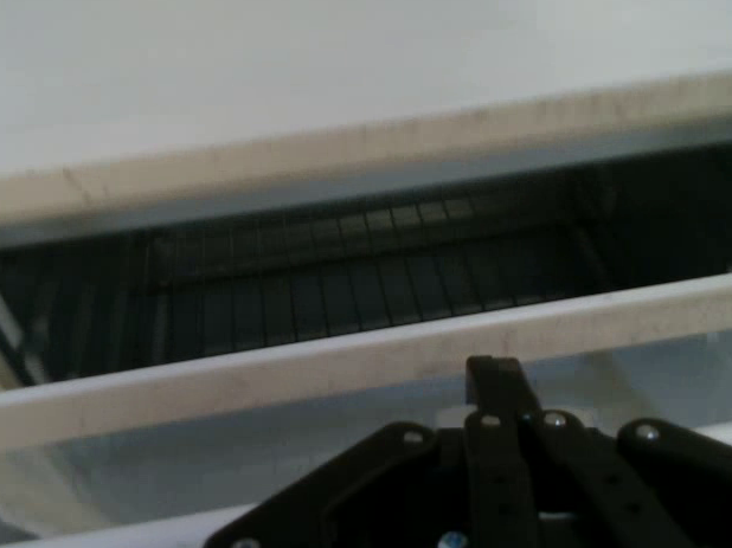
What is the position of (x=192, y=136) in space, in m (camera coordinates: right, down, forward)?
(-0.057, -0.045, 0.238)

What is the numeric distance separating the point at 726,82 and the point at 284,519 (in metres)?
0.221

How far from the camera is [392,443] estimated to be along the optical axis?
0.132 m

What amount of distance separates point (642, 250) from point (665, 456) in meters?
0.390

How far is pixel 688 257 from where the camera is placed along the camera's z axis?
438 mm

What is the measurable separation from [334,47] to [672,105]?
0.405ft

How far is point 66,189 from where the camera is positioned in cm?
23.8

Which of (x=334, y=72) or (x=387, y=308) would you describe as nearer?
(x=334, y=72)

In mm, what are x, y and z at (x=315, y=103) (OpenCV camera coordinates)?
(-17, -59, 246)

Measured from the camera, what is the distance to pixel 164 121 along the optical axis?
0.806 ft

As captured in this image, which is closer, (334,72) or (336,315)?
(334,72)

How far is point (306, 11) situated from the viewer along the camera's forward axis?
297 millimetres

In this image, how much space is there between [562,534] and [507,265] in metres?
0.451

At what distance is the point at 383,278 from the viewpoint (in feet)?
1.813

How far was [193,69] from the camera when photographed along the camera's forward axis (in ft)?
0.884

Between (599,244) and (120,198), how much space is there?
398 mm

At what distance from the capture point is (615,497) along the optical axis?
108mm

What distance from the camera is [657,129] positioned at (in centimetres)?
25.9

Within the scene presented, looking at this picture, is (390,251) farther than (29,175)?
Yes

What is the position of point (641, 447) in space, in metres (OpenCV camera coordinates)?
(0.050, 0.032, 0.131)

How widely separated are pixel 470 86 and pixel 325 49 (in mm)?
62
